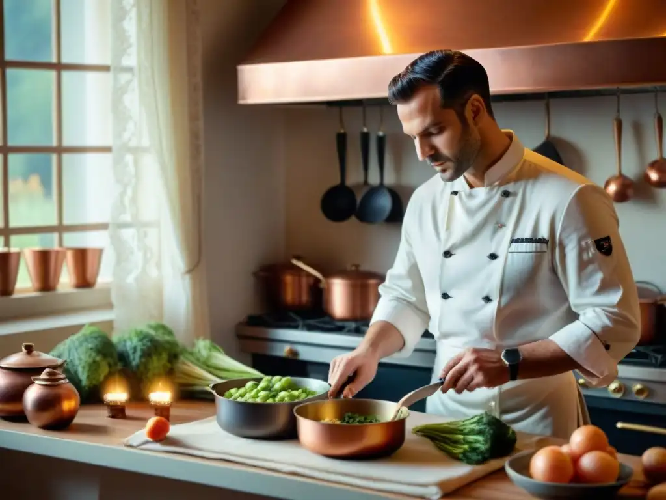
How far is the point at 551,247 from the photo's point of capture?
2.38 m

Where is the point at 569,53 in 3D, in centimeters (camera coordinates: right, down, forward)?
(71, -59, 295)

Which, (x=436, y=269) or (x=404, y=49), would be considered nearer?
(x=436, y=269)

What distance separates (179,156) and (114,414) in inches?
47.0

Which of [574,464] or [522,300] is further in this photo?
[522,300]

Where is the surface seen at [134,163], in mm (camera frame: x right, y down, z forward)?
(-692, -300, 3395)

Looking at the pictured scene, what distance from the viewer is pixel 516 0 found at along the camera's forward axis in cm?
320

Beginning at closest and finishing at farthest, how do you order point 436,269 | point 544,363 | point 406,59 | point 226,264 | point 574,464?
1. point 574,464
2. point 544,363
3. point 436,269
4. point 406,59
5. point 226,264

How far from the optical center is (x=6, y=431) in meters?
2.41

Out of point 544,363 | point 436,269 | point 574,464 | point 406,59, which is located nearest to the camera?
point 574,464

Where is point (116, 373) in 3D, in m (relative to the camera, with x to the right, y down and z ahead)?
(-0.60, 0.34, 2.71)

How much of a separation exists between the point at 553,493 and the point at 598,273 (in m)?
0.67

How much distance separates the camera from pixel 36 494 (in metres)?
2.64

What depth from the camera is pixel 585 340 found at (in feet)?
7.23

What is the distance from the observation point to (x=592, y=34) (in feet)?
9.68

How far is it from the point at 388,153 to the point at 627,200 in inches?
39.7

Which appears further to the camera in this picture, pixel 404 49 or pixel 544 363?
pixel 404 49

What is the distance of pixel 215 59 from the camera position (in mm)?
3809

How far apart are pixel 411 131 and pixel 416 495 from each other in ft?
2.95

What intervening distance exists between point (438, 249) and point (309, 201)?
1.70 m

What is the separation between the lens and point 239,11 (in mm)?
3896

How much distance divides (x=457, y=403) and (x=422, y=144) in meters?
0.72

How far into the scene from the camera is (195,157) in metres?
3.54
